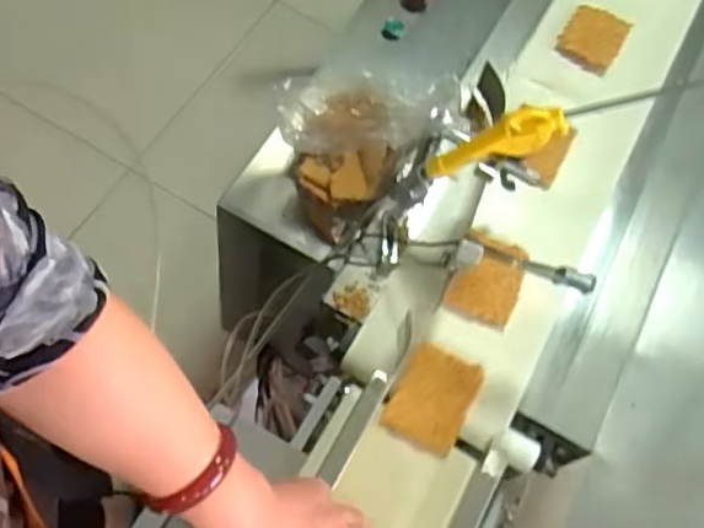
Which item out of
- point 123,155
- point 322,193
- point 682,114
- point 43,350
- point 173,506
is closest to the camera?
point 43,350

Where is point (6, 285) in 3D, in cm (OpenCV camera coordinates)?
(-15.4, 1.0, 31.9)

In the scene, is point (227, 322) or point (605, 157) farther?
point (227, 322)

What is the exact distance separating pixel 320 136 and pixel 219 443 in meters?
0.36

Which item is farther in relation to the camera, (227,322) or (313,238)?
(227,322)

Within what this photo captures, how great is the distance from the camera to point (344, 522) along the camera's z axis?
550 mm

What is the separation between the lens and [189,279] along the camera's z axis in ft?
5.17

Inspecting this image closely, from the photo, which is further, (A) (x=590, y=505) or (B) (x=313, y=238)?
(B) (x=313, y=238)

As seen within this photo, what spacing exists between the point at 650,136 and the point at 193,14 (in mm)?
1353

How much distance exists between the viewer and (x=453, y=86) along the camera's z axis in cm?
72.6

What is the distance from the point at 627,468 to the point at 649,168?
1.070 feet

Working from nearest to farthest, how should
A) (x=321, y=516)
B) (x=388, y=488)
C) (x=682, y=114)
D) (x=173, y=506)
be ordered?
(x=173, y=506), (x=321, y=516), (x=388, y=488), (x=682, y=114)

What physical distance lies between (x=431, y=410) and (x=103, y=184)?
1.06 meters

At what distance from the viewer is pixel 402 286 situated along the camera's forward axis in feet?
2.42

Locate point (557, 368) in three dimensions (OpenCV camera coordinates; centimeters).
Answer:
(19.8, 10.2, 70.7)

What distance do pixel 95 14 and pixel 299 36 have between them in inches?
19.80

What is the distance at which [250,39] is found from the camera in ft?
6.04

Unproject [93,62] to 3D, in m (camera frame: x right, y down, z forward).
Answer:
(-0.655, -0.513, 1.823)

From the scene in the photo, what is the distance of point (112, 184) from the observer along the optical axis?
1497 millimetres

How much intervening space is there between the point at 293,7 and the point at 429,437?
133.6 cm

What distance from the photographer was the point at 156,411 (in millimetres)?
421

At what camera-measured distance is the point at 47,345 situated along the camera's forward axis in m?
0.36

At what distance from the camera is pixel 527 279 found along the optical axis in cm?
71.8
